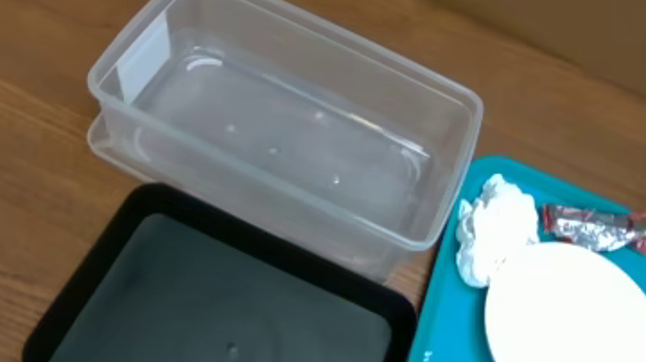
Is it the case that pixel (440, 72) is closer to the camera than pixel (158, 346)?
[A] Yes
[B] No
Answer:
B
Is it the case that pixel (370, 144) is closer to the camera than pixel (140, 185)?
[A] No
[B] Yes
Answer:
A
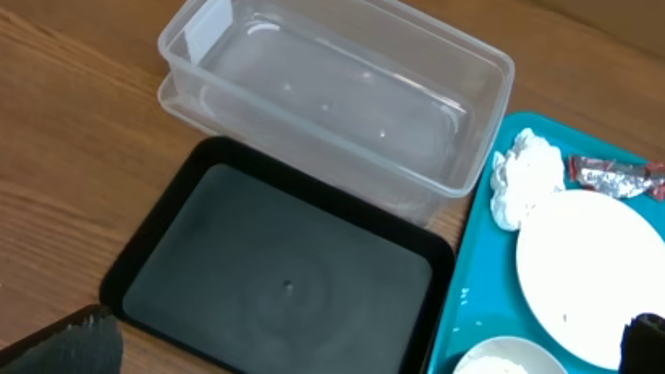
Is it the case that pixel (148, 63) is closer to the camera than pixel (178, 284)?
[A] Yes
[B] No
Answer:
B
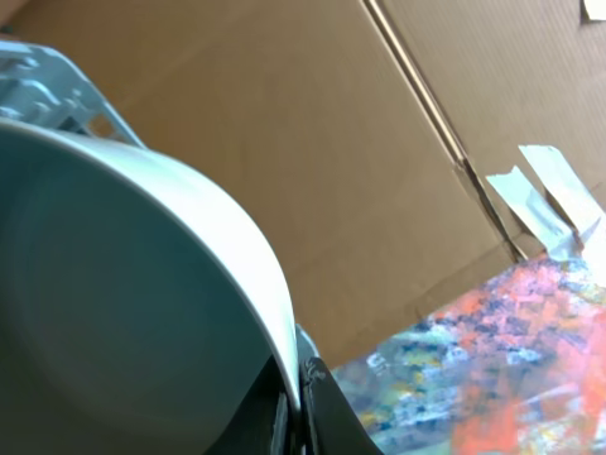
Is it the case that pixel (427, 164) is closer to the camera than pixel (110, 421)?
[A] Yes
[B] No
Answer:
B
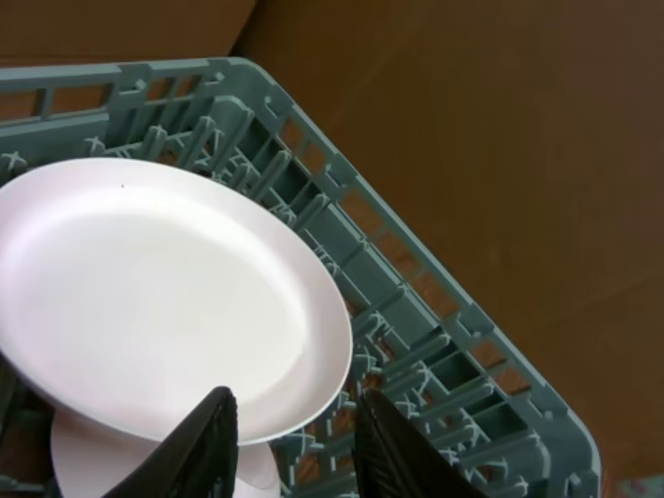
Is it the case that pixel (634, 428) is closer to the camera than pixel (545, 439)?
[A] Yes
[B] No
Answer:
B
